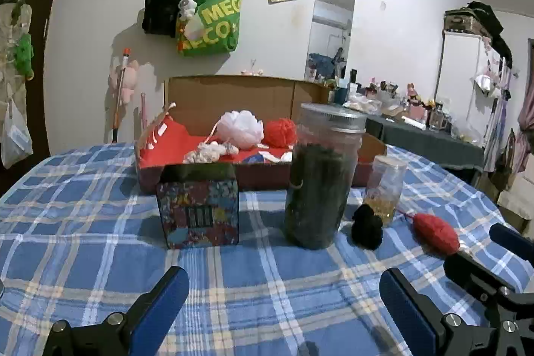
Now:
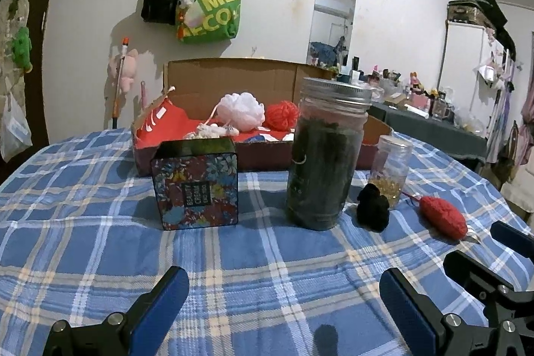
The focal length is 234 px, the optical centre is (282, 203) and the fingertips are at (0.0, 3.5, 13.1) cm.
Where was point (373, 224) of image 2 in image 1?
[367, 243]
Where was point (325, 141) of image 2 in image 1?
[321, 167]
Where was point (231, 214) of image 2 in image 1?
[232, 235]
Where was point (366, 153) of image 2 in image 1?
[361, 172]
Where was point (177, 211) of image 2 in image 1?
[181, 232]
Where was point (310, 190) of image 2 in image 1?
[307, 211]
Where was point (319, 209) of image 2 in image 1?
[315, 229]
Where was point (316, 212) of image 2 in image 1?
[312, 232]
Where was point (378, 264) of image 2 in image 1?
[371, 282]
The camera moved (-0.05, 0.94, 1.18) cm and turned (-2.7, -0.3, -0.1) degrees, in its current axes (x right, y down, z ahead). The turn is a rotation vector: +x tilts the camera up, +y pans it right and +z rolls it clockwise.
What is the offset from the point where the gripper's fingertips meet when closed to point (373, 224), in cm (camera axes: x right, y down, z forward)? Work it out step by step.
In image 1: (367, 243)
Lens distortion: small
Corrected for the turn = (367, 243) rotated by (2.7, 0.3, 0.1) degrees = (368, 232)
Parallax in y = 232 - 224 = 8 px, too small to triangulate
Estimated depth ≈ 21.8 cm
Right of the camera ≈ 9.0 cm
Down from the camera ≈ 2.2 cm
Offset = (right, down, depth) - fingertips = (9.0, 2.2, 21.8) - (0.0, 3.5, 13.1) = (9.0, -1.3, 8.7) cm
Between the fingers? no
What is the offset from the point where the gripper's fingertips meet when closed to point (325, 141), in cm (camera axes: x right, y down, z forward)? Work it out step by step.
In image 1: (321, 167)
Lens distortion: too large to triangulate
Estimated depth ≈ 17.0 cm
Right of the camera = (x - centre x) · depth / focal length = (325 - 282) · 17.0 / 234 = 3.1 cm
Down from the camera = (y - centre y) · depth / focal length = (141 - 203) · 17.0 / 234 = -4.5 cm
Offset = (right, down, depth) - fingertips = (3.1, -4.5, 17.0) - (0.0, 3.5, 13.1) = (3.1, -8.0, 3.9) cm
Between the fingers? no
